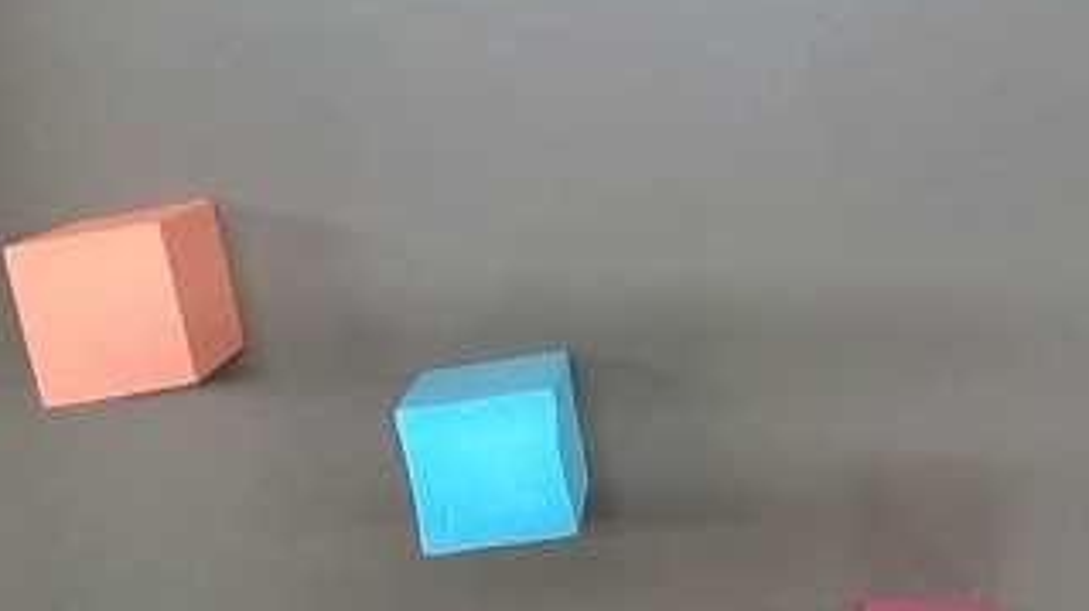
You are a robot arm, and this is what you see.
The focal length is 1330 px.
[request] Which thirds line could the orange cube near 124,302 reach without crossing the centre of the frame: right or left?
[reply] left
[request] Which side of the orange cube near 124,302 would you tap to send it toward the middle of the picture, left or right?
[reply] left
